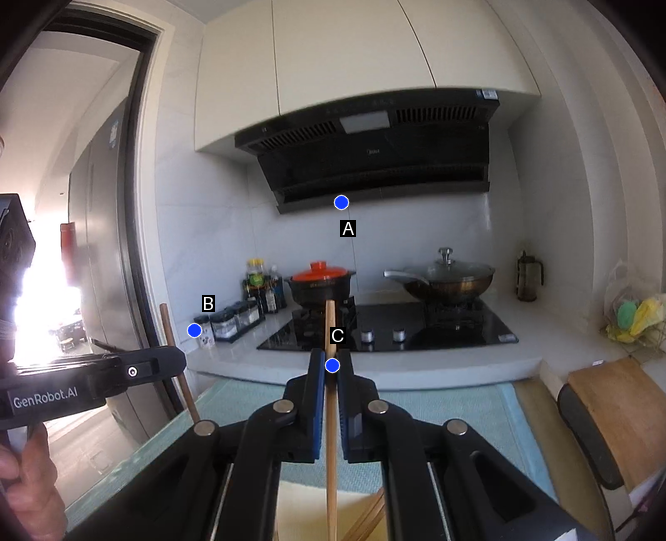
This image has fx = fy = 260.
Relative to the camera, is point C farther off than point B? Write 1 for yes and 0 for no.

0

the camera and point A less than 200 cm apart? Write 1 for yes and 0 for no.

1

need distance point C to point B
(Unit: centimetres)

81.6 cm

